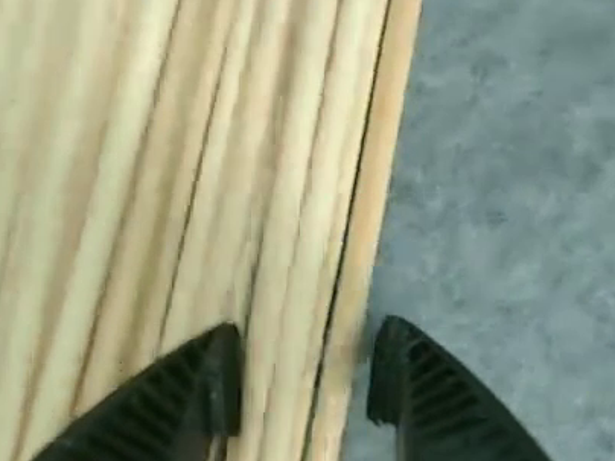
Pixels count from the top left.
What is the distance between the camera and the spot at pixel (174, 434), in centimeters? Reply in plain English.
Along the camera's viewing axis, the spot at pixel (174, 434) is 9.9 centimeters out.

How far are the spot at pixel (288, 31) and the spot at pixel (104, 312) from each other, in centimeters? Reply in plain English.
The real-world distance between the spot at pixel (288, 31) and the spot at pixel (104, 312) is approximately 6.0 centimeters.

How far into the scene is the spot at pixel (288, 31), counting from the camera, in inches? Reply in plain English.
The distance between the lens and the spot at pixel (288, 31) is 4.7 inches.

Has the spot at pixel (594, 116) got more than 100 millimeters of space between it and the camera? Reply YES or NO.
YES

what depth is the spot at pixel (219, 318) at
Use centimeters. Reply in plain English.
The distance between the lens and the spot at pixel (219, 318) is 12.5 centimeters.

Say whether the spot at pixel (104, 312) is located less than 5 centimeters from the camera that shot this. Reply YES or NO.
NO

